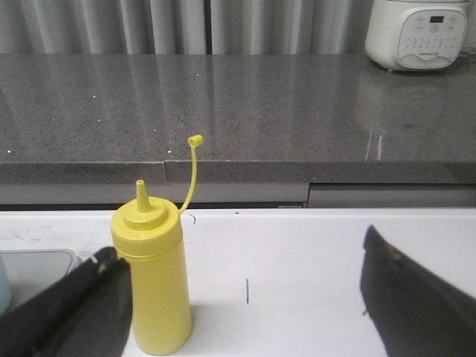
Align with the bottle at pixel x=146, y=227: left or right?
Left!
How far does the hand have to reach forward to get level with the bottle at pixel x=146, y=227?
17.7 cm more.
